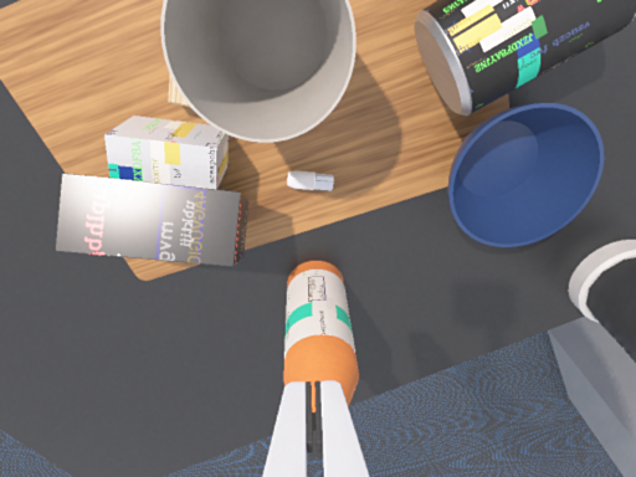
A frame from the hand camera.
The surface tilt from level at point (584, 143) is 72 degrees.
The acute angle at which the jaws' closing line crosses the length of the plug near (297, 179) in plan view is 7 degrees.
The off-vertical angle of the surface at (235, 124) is 2 degrees.
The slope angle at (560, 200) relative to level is 69 degrees.
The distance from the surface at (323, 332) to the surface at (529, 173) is 8.7 inches.
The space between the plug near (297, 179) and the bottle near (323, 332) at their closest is 3.0 inches.
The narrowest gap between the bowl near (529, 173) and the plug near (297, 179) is 3.6 inches.
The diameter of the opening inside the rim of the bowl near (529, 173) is 4.2 inches.
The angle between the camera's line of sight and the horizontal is 60 degrees.
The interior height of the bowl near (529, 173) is 1.9 inches.
